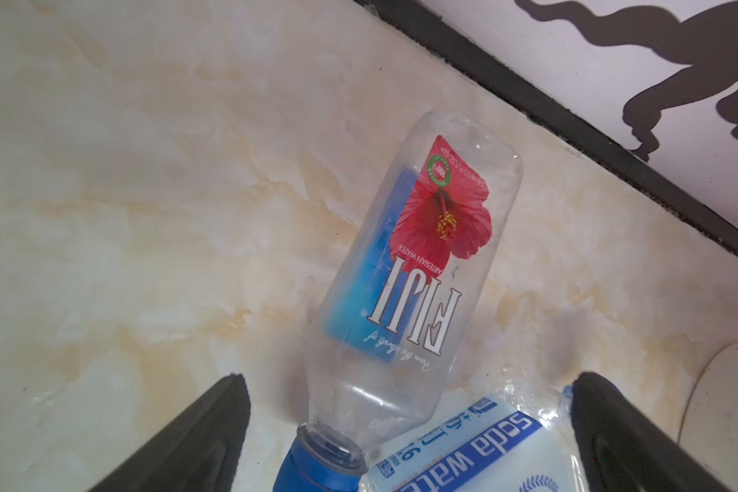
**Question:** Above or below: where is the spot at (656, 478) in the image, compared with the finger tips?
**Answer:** Below.

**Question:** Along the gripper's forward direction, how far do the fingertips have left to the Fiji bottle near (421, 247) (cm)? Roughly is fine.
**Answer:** Roughly 5 cm.

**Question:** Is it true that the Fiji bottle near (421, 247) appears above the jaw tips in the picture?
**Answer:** Yes.

